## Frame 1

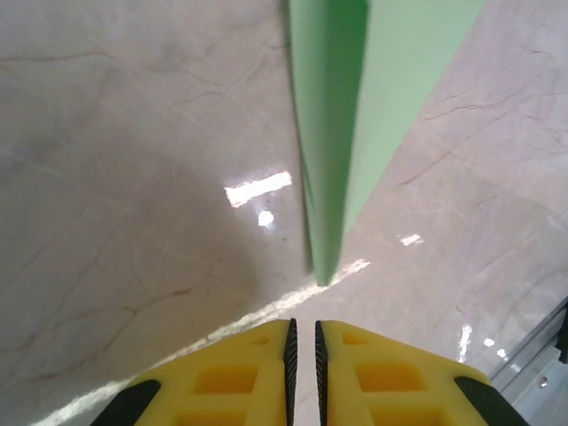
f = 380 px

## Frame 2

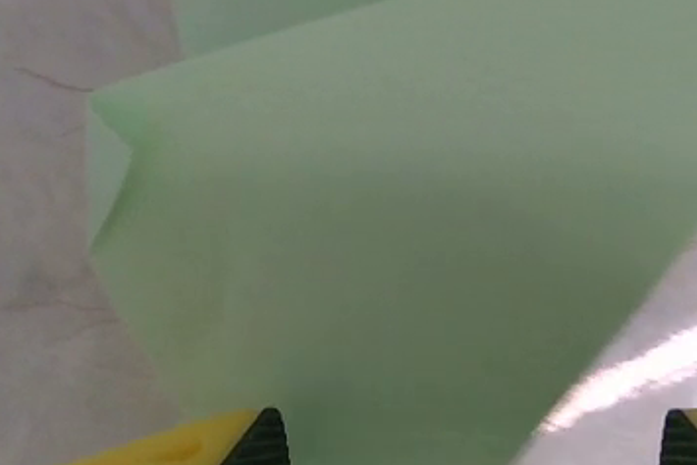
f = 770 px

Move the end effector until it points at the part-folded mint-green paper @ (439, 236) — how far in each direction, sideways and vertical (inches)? left 0.2 in / up 0.5 in
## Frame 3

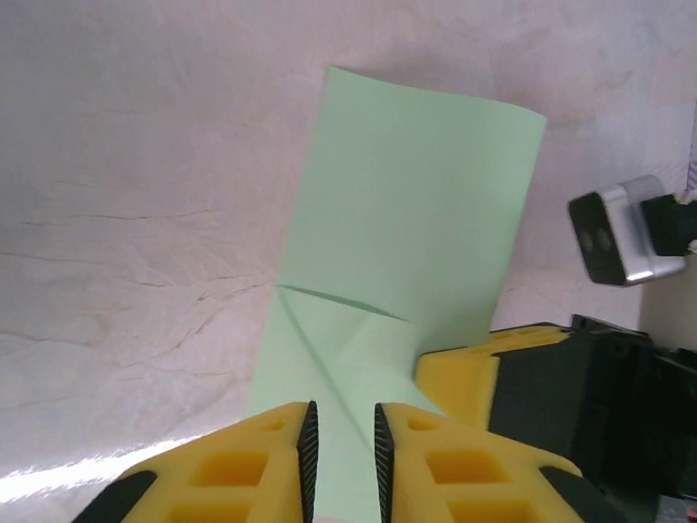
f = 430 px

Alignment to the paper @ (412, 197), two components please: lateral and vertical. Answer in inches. right 1.4 in / up 0.3 in
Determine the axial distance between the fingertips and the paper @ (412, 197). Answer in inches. 5.5 in
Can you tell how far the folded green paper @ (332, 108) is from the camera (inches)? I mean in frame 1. 3.6 in
